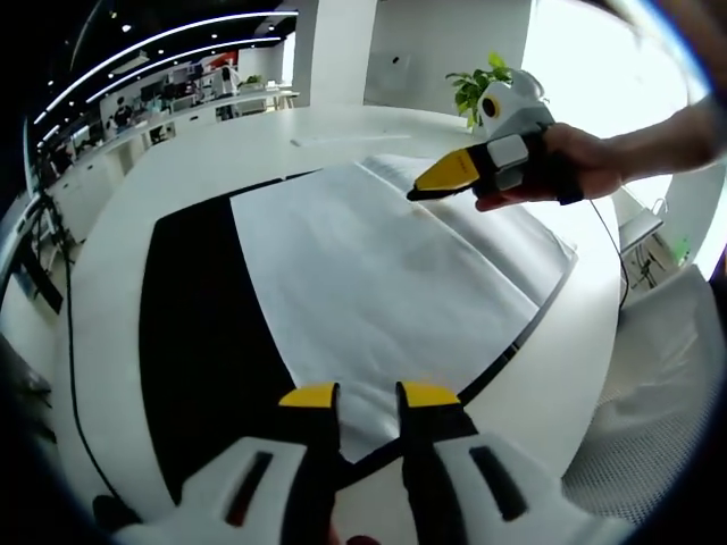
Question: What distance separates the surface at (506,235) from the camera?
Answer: 23.4 cm.

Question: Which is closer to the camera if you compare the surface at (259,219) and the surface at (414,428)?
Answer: The surface at (414,428).

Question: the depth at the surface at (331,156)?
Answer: 36.4 cm.

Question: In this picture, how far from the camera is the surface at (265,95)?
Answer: 165.8 cm.

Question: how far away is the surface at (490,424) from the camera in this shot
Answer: 10.9 cm.

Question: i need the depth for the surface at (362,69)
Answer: 211.9 cm.

